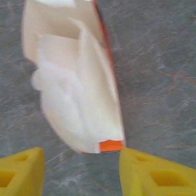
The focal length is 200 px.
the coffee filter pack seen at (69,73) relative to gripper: 10 mm left, 12 mm up and 71 mm forward.
